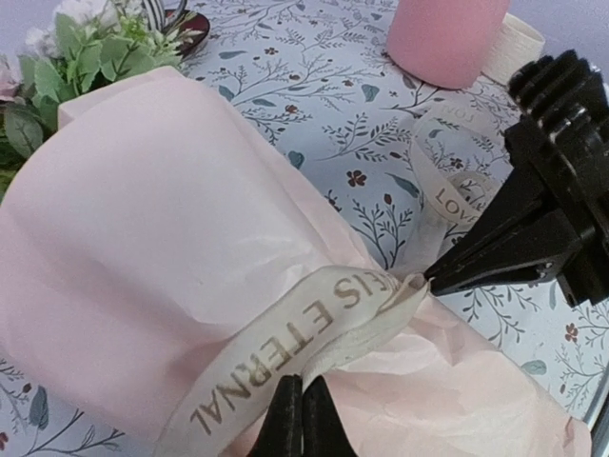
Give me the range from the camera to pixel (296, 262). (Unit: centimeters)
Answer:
10.5
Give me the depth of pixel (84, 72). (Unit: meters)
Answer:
0.154
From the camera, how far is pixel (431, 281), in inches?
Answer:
6.2
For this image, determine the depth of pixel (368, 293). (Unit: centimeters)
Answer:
10.4
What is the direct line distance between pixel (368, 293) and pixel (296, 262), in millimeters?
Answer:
26
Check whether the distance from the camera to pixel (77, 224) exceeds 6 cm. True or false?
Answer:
true
